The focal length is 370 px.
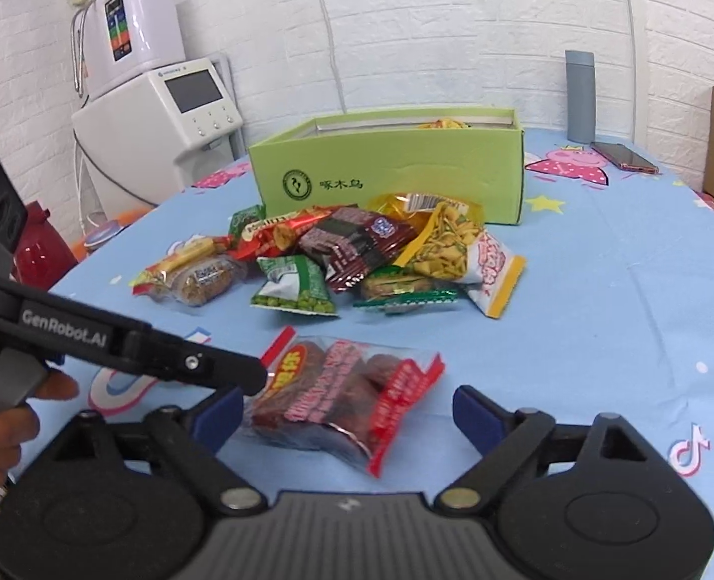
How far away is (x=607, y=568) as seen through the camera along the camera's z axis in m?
0.03

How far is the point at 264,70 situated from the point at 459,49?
47.3 centimetres

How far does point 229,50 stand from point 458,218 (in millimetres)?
883

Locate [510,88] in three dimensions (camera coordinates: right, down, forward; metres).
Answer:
(0.323, -0.425, 0.657)

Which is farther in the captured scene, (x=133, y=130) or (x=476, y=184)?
(x=133, y=130)

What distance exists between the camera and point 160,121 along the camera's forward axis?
0.70m

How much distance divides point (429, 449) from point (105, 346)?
0.15 metres

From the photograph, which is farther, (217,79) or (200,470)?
(217,79)

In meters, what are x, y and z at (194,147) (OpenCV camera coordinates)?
(-0.365, -0.325, 0.743)

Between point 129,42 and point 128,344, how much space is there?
905mm

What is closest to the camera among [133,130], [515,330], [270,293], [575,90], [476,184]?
[515,330]

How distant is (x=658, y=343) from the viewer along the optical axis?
178 millimetres

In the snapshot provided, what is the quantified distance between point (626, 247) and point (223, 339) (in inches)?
13.61

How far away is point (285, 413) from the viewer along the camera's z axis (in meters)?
0.15

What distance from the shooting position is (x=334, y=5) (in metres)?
0.66

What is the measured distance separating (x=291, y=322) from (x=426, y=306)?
0.09 metres

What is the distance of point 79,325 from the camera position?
107mm

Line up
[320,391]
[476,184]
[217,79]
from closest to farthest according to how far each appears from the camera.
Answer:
[320,391] < [476,184] < [217,79]

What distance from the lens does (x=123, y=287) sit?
35.0 centimetres

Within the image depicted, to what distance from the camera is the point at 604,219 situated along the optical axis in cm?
31.6

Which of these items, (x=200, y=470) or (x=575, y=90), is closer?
(x=200, y=470)

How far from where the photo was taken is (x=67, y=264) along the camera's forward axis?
0.55 metres

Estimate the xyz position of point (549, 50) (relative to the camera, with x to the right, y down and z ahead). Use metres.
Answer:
(0.396, -0.495, 0.575)
